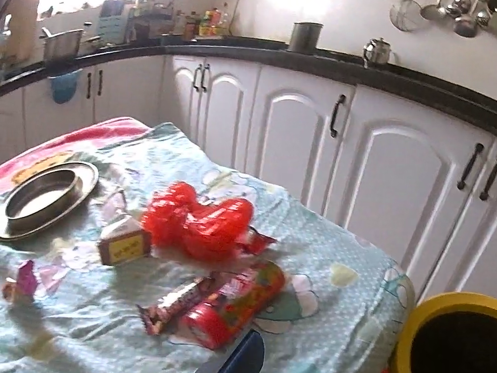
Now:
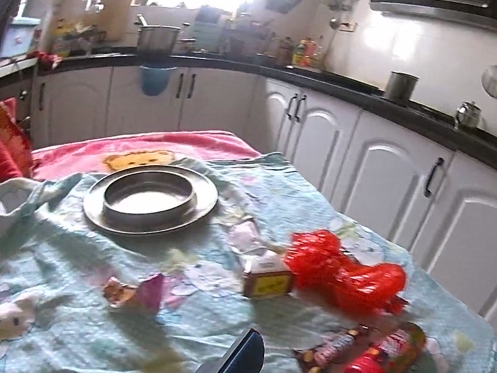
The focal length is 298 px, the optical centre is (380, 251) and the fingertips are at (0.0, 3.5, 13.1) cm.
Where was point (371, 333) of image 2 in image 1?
[217, 278]
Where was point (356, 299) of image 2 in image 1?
[201, 244]
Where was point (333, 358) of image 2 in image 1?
[175, 310]
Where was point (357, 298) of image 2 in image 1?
[201, 242]
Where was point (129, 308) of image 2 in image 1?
[18, 301]
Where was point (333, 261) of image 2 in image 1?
[182, 210]
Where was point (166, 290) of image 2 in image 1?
[47, 277]
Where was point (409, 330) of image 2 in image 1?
[258, 268]
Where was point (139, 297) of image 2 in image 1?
[20, 288]
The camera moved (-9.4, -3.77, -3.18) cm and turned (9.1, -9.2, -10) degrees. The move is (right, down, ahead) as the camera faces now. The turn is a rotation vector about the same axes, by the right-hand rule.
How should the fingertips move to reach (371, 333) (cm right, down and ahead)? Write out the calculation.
In image 1: (217, 278)
Lens distortion: too large to triangulate
Depth by eye ≈ 26.9 cm
Right of the camera ≈ -0.9 cm
Down from the camera ≈ 7.6 cm
Offset = (right, down, depth) - fingertips = (-0.9, 7.6, 26.9) - (0.0, 3.5, 13.1) = (-0.9, 4.1, 13.8) cm
Between the fingers? no
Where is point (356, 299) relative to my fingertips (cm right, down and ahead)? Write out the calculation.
In image 1: (201, 244)
Lens distortion: too large to triangulate
Depth by eye ≈ 28.0 cm
Right of the camera = (x - centre x) · depth / focal length = (356 - 380) · 28.0 / 298 = -2.3 cm
Down from the camera = (y - centre y) · depth / focal length = (299 - 251) · 28.0 / 298 = 4.5 cm
Offset = (right, down, depth) - fingertips = (-2.3, 4.5, 28.0) - (0.0, 3.5, 13.1) = (-2.3, 1.0, 14.9) cm
Between the fingers? no
